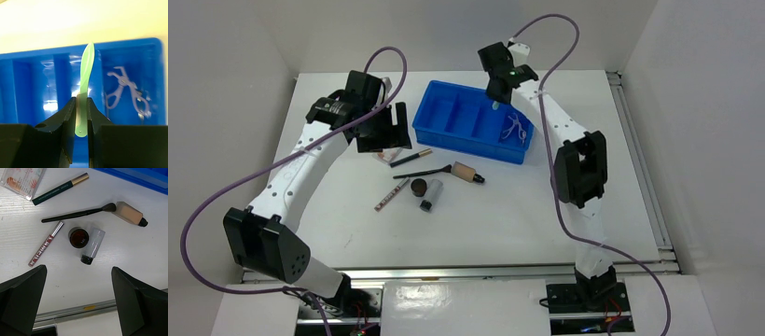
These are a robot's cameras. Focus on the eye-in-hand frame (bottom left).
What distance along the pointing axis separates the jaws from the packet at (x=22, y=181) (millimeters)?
The fingertips would draw even with the packet at (x=22, y=181) after a forward move of 194 mm.
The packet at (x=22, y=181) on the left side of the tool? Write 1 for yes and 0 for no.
1
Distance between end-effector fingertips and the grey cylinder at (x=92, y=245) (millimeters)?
Right now, the grey cylinder at (x=92, y=245) is 186 mm from the gripper tips.
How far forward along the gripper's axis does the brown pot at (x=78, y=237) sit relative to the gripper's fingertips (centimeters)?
Only counting the approach direction, the brown pot at (x=78, y=237) is forward of the fingertip plane by 14.6 cm.
